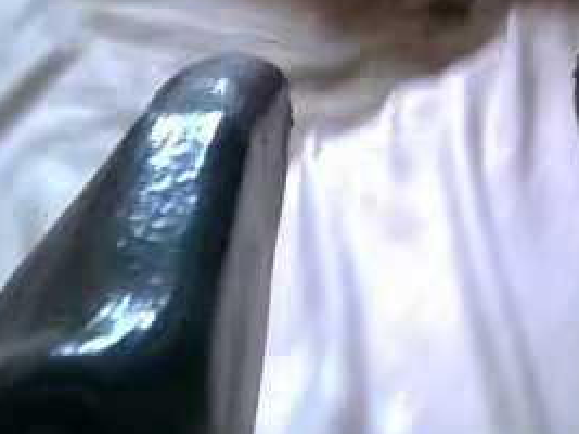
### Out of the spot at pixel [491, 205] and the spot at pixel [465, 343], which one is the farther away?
The spot at pixel [491, 205].

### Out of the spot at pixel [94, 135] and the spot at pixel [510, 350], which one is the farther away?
The spot at pixel [94, 135].

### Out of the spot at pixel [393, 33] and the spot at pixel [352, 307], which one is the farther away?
The spot at pixel [393, 33].

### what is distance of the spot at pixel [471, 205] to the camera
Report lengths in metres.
About 0.44 m.

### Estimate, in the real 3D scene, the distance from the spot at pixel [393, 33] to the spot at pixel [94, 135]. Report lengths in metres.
About 0.27 m.

